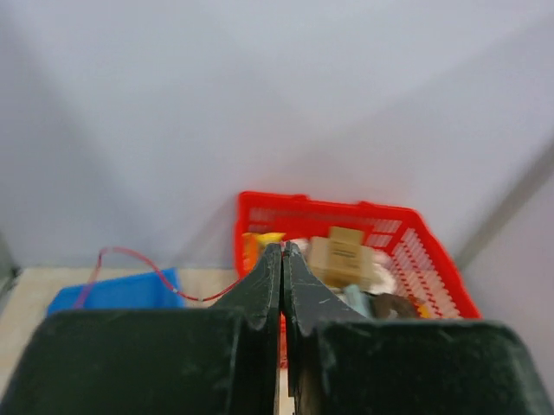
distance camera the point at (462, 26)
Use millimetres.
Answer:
561
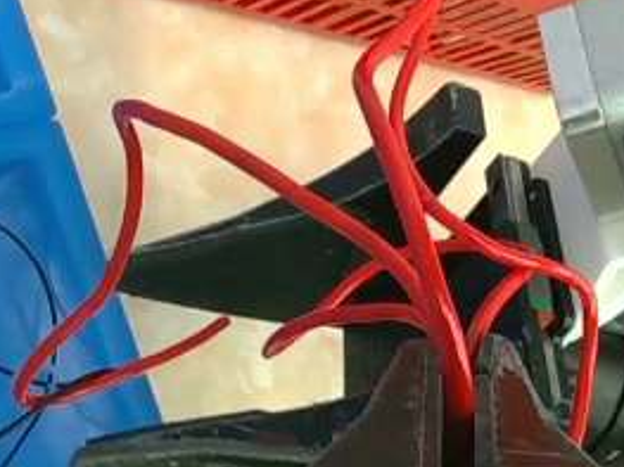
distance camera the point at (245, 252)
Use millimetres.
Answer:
284
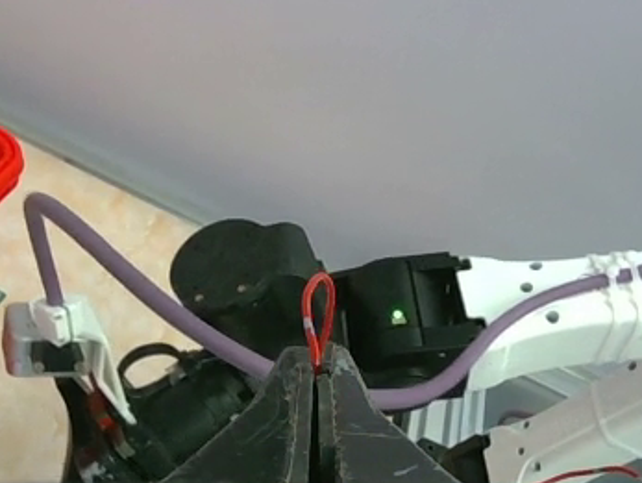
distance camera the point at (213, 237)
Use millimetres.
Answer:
371
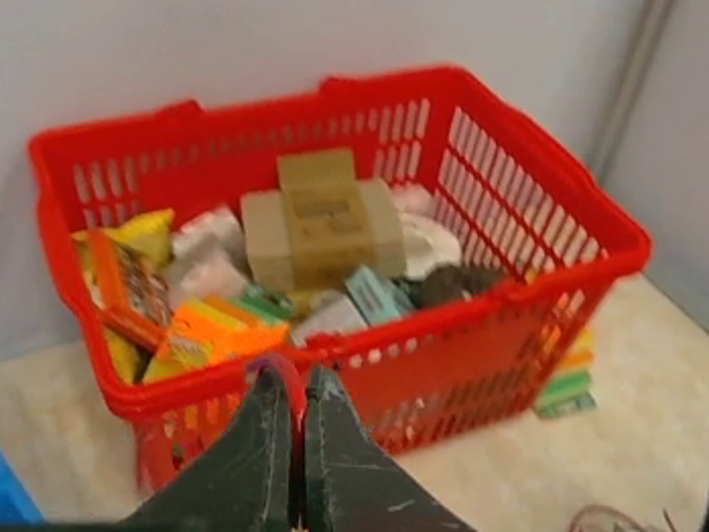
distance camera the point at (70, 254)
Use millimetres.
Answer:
575
